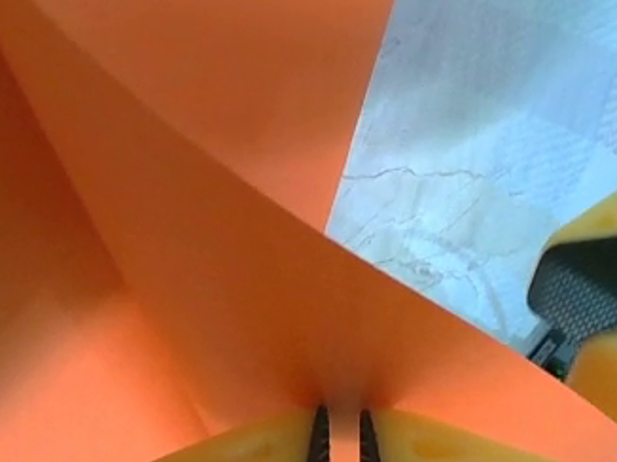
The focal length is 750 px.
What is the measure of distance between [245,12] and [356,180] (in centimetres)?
5.7

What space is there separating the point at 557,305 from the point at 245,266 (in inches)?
3.38

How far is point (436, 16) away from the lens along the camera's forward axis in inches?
5.58

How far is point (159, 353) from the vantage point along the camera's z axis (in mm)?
115

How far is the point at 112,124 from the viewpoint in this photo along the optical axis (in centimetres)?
7.8

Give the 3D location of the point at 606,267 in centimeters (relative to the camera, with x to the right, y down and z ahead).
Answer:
(5.8, 0.7, 14.3)

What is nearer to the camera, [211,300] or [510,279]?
[211,300]

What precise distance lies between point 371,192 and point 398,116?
0.02 metres

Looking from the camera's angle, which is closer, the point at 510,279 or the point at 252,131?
the point at 252,131

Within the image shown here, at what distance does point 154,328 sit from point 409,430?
4.1cm

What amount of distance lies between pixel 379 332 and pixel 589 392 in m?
0.04

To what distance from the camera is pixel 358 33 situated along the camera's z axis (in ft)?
0.39

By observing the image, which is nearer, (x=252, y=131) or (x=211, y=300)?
(x=211, y=300)

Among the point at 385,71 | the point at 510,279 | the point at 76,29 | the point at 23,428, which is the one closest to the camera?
the point at 76,29

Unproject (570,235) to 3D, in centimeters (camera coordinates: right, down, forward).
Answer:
(5.1, 0.1, 14.2)

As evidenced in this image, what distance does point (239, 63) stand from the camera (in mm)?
98

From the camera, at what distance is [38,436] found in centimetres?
10.1

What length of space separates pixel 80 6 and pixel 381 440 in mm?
55

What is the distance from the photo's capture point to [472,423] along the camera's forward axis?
0.320ft

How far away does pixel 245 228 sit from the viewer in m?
0.08

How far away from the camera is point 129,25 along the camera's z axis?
0.08 m

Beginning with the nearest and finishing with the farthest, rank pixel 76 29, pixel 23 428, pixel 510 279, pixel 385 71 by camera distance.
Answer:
pixel 76 29, pixel 23 428, pixel 385 71, pixel 510 279

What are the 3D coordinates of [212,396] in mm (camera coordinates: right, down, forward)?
(-13, 22, 102)
